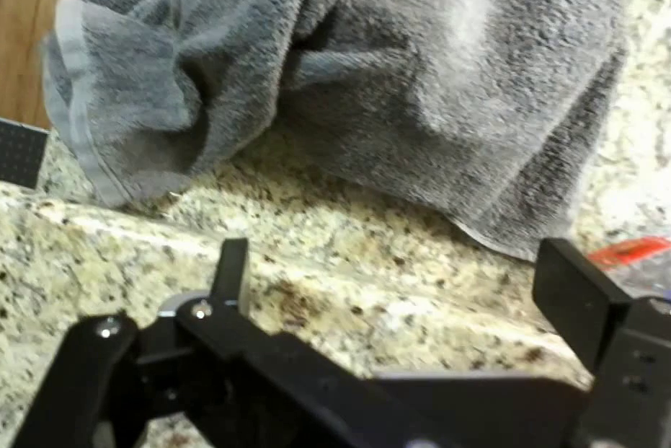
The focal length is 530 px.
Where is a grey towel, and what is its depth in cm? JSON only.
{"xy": [427, 57], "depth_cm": 30.5}
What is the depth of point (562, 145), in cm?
43.2
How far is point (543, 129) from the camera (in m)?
0.375
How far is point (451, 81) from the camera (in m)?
0.329
